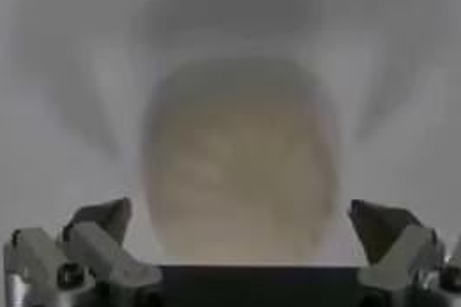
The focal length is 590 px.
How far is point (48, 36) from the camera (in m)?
0.250
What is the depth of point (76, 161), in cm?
25.4
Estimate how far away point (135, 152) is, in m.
0.257
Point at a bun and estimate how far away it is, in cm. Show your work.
Location: (239, 161)
Endpoints: (143, 160), (336, 160)
Size in the image = 336 - 143 = 193 px
Physical size ≈ 8.5 cm
Distance from the camera = focal length · physical size / size in the image = 590 · 8.5 / 193 = 26.0 cm
